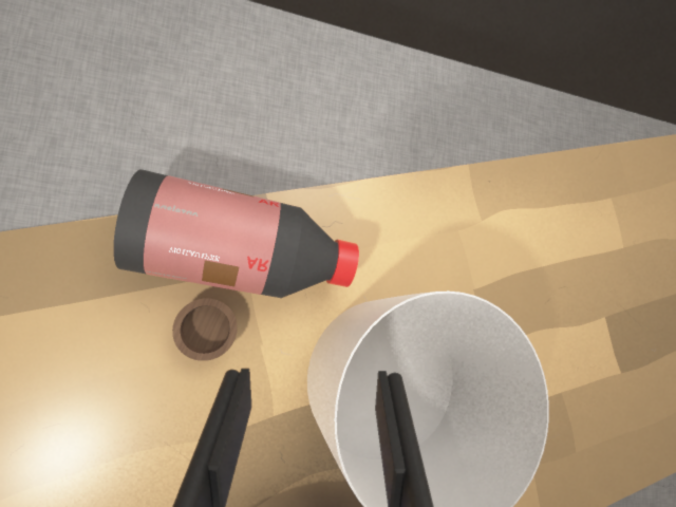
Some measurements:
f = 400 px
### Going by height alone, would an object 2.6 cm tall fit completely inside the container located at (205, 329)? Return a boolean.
False

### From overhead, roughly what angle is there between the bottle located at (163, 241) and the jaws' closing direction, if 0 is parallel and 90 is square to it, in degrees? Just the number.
9

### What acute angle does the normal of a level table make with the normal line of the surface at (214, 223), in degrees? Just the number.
6

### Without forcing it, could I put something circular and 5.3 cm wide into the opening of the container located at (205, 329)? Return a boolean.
False

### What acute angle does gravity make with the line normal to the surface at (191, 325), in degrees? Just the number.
0

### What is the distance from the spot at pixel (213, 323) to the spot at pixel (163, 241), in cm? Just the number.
7.6

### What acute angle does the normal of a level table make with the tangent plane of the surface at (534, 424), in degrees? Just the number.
2

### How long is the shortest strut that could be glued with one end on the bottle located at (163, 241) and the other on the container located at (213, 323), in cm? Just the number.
1.0

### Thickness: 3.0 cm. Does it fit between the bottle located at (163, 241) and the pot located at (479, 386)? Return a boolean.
False

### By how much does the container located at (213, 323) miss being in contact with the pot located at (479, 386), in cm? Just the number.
5.4

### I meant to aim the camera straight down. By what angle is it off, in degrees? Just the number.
17

